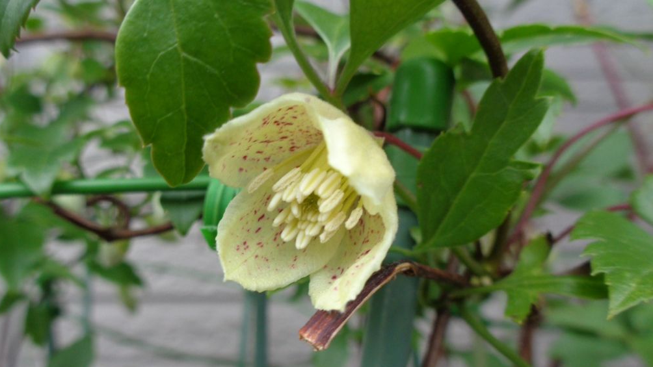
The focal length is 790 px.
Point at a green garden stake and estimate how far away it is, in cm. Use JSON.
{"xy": [400, 295], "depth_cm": 18.5}
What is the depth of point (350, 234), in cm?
16.6
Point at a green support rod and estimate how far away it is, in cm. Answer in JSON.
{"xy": [56, 189], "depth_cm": 22.1}
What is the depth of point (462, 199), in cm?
16.7
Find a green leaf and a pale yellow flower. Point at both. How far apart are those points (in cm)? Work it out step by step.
Green leaf: at (480, 161), depth: about 16.3 cm
Pale yellow flower: at (303, 199), depth: about 16.7 cm
Gap in the image plane: about 3.7 cm
Depth gap = 16.7 - 16.3 = 0.4 cm
Total distance = sqrt(gap in the image plane^2 + depth gap^2) = sqrt(3.7^2 + 0.4^2) = 3.7 cm
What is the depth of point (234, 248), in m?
0.160
